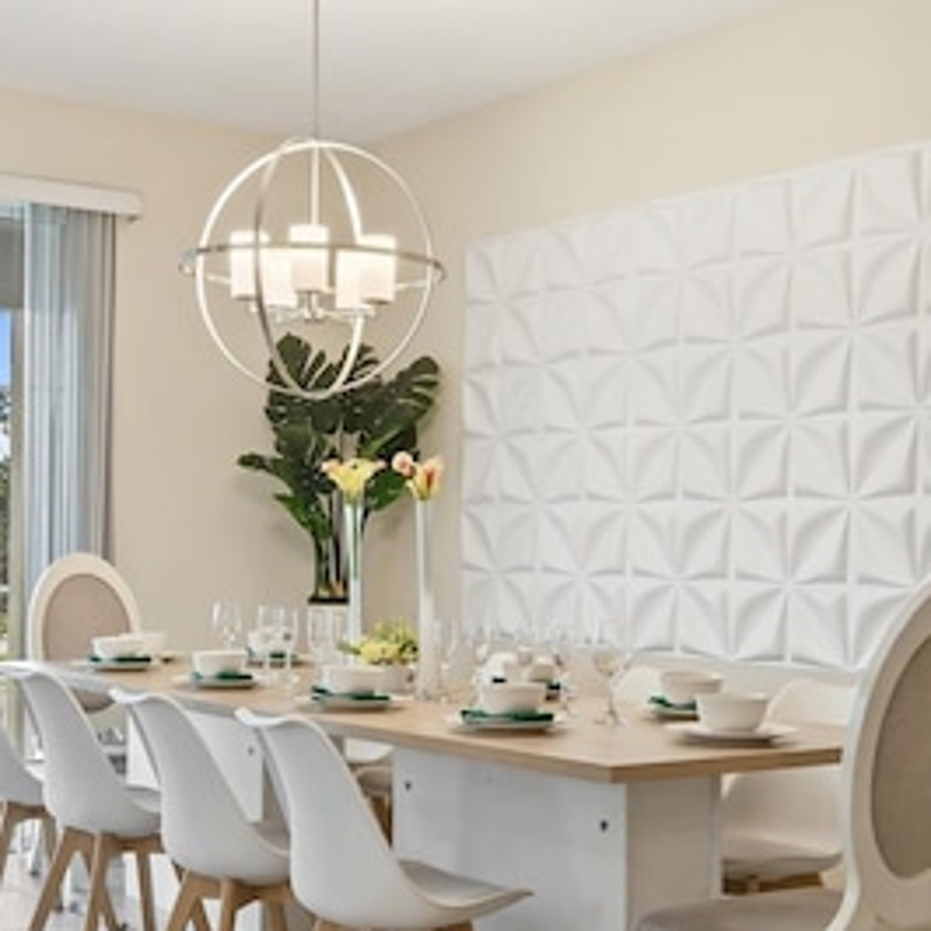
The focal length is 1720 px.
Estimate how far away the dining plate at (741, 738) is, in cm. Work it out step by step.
Opposite edges: (672, 736), (795, 738)
Physical size ~ 24.3 cm
Apparent size = sqrt((795 - 672)**2 + (738 - 736)**2) = 123 px
Depth = focal length * physical size / apparent size = 1720 * 24.3 / 123 = 339.8 cm
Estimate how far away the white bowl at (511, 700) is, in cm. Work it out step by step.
Opposite edges: (476, 698), (547, 698)
Physical size ~ 14.9 cm
Apparent size = 547 - 476 = 71 px
Depth = focal length * physical size / apparent size = 1720 * 14.9 / 71 = 361.0 cm
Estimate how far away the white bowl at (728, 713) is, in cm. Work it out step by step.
Opposite edges: (696, 710), (768, 714)
Physical size ~ 14.3 cm
Apparent size = sqrt((768 - 696)**2 + (714 - 710)**2) = 72 px
Depth = focal length * physical size / apparent size = 1720 * 14.3 / 72 = 341.6 cm
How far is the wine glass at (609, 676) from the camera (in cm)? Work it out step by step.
Opposite edges: (592, 627), (620, 722)
Physical size ~ 21.5 cm
Apparent size = sqrt((620 - 592)**2 + (722 - 627)**2) = 99 px
Depth = focal length * physical size / apparent size = 1720 * 21.5 / 99 = 373.5 cm
